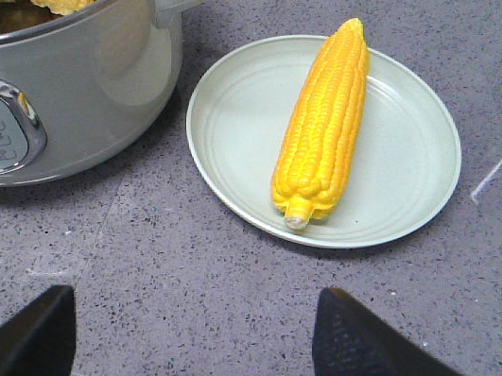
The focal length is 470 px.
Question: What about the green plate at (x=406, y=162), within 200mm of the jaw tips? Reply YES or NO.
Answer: NO

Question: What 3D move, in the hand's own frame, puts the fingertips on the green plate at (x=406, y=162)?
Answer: right by 156mm / down by 26mm / forward by 238mm

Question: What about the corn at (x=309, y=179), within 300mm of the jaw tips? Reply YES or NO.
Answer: YES

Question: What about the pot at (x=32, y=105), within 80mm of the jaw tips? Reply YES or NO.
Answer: NO

